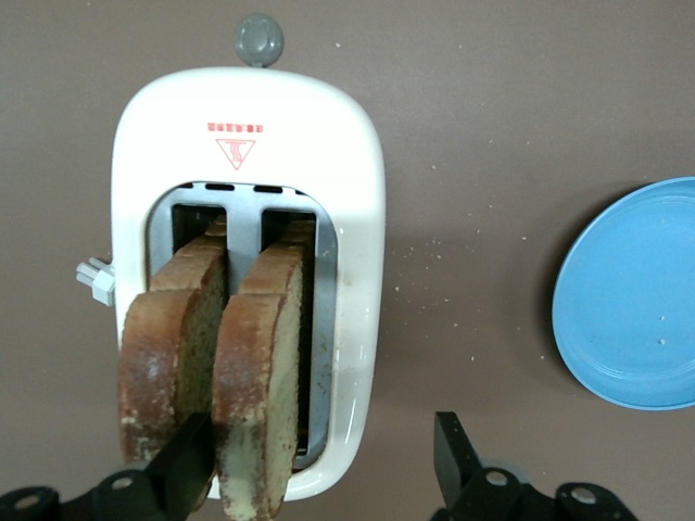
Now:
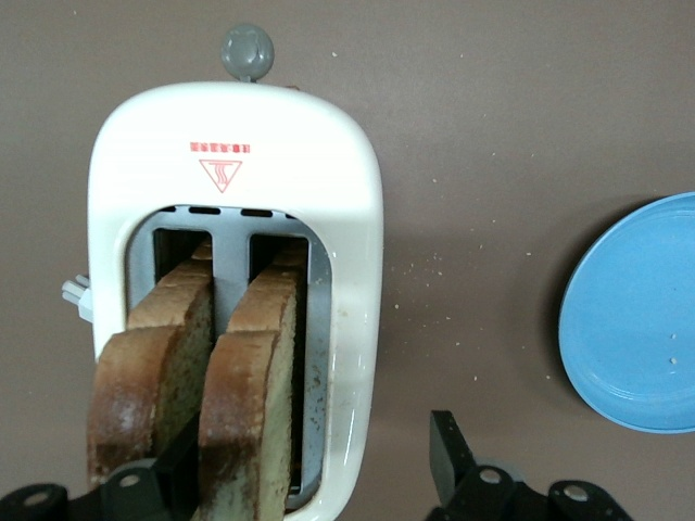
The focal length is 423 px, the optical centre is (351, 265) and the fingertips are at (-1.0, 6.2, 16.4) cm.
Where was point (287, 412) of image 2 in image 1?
[293, 376]
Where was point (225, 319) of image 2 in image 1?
[237, 287]
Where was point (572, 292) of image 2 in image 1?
[565, 274]
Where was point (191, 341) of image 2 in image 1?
[207, 305]
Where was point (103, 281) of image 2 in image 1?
[126, 252]
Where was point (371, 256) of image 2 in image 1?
[375, 231]
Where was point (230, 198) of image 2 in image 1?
[244, 174]
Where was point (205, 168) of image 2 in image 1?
[221, 147]
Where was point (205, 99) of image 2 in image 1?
[221, 82]
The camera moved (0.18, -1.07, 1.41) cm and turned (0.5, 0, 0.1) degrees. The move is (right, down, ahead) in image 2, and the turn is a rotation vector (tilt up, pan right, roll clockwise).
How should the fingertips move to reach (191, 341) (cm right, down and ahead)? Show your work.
Same point in image 1: (207, 305)
Lens distortion: small
Without the rotation = (207, 305) rotated by (-0.5, 0, -0.1) degrees = (207, 309)
Parallax in y = 309 - 341 = -32 px
Pixels from centre = 309 - 265 = 44 px
Depth = (focal length * move down - pixels from centre * move ahead) / parallax = (423 * (-1.07) - 44 * 1.41) / (-32) = (-452.61 - 62.04) / (-32) = -514.65 / (-32) = 16.1 cm
Right of the camera = (x - centre x) * depth / focal length = (191 - 351) * 16.1 / 423 = -6.1 cm
Down from the camera = (y - centre y) * depth / focal length = (341 - 265) * 16.1 / 423 = 2.9 cm
Offset = (right, down, depth) - fingertips = (-6.1, 2.9, 16.1) - (-1.0, 6.2, 16.4) = (-5.1, -3.3, -0.3) cm
Is that point where the fingertips would close? no
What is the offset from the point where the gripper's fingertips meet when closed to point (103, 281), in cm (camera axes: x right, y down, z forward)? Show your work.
Same point in image 1: (126, 252)
Lens distortion: small
Without the rotation = (126, 252) rotated by (-0.5, 0, -0.1) degrees = (126, 256)
Parallax in y = 256 - 281 = -25 px
Pixels from centre = 256 - 265 = -9 px
Depth = (focal length * move down - pixels from centre * move ahead) / parallax = (423 * (-1.07) - (-9) * 1.41) / (-25) = (-452.61 - (-12.69)) / (-25) = -439.92 / (-25) = 17.6 cm
Right of the camera = (x - centre x) * depth / focal length = (103 - 351) * 17.6 / 423 = -10.3 cm
Down from the camera = (y - centre y) * depth / focal length = (281 - 265) * 17.6 / 423 = 0.7 cm
Offset = (right, down, depth) - fingertips = (-10.3, 0.7, 17.6) - (-1.0, 6.2, 16.4) = (-9.3, -5.5, 1.2) cm
Is that point where the fingertips would close? no
